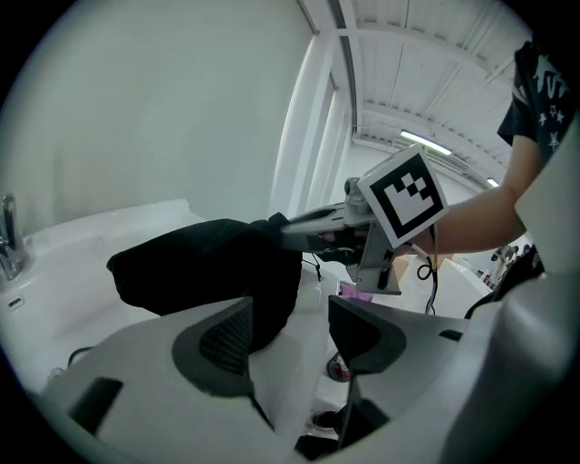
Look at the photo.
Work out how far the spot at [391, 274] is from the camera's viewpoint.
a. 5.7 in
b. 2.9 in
a
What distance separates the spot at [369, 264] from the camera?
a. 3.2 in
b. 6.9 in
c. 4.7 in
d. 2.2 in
c
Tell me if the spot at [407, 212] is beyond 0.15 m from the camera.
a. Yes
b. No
b
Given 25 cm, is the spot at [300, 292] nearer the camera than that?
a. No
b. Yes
b
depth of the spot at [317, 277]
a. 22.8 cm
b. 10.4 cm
a
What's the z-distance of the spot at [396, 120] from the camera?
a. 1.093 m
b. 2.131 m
b
